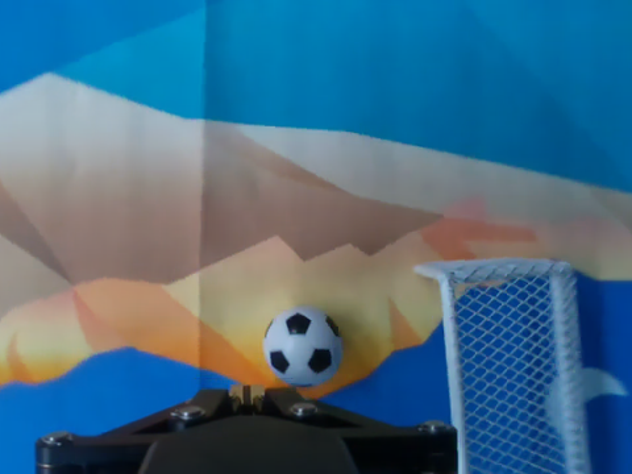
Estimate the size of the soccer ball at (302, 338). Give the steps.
Actual span ≈ 3.2 cm
Edges: (302, 307), (302, 386)
Span in pixels = 386 - 307 = 79 px
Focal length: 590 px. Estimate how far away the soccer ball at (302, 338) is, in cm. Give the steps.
Distance = focal length * actual span / span in pixels = 590 * 3.2 / 79 = 23.9 cm
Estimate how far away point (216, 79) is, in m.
0.284
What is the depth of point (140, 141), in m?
0.291
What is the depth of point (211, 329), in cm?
28.1
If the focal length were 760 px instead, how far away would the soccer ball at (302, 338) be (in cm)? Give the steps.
Distance = focal length * actual span / span in pixels = 760 * 3.2 / 79 = 30.8 cm
